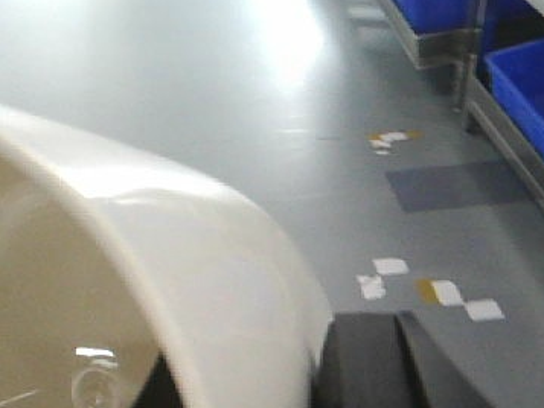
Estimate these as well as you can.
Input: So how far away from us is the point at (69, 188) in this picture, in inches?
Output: I'd say 3.4 in.
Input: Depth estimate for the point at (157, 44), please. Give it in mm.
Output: About 2538 mm from the camera.
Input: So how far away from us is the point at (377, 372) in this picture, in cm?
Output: Around 10.0 cm.
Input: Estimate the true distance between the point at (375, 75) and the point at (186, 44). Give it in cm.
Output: Around 66.1 cm.
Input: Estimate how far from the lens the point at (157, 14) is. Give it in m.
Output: Looks like 2.733 m.
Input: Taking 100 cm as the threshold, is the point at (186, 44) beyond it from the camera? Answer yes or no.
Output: yes
